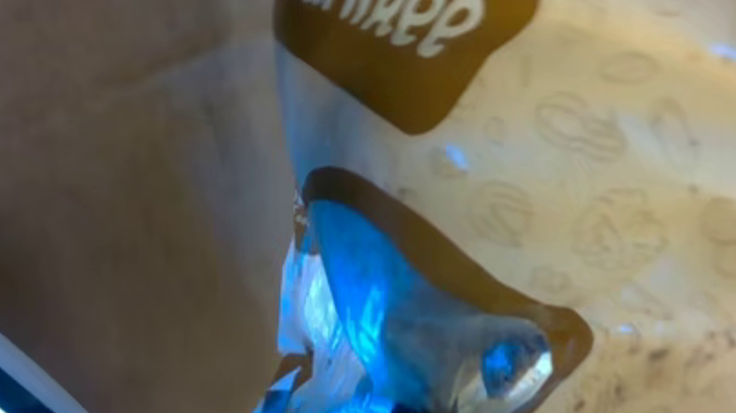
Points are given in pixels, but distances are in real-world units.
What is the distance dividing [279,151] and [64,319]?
108 millimetres

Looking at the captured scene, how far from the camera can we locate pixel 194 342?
0.778 feet

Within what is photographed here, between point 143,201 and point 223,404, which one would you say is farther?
point 223,404

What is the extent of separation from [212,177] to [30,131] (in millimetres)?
62

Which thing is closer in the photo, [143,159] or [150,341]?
[143,159]

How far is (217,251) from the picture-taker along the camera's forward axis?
223 mm

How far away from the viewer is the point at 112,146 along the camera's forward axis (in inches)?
8.39

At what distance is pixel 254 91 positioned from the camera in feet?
0.660

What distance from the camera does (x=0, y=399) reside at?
0.153 metres

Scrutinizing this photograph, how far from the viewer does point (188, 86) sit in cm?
20.3

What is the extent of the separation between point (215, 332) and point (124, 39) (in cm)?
11.0

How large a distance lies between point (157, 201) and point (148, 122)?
28mm

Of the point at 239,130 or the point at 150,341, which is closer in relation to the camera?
the point at 239,130

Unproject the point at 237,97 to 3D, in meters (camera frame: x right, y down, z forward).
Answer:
(-0.042, -0.036, 0.202)

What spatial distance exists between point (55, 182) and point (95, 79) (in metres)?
0.041

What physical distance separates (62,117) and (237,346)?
102mm

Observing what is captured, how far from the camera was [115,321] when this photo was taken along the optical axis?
236 mm

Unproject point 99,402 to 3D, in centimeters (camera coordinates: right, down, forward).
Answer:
(-10.6, 7.9, 25.0)

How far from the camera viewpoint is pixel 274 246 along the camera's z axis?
220 millimetres

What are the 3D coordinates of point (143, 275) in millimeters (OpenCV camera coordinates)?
(-82, 25, 229)

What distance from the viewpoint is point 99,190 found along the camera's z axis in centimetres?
21.9
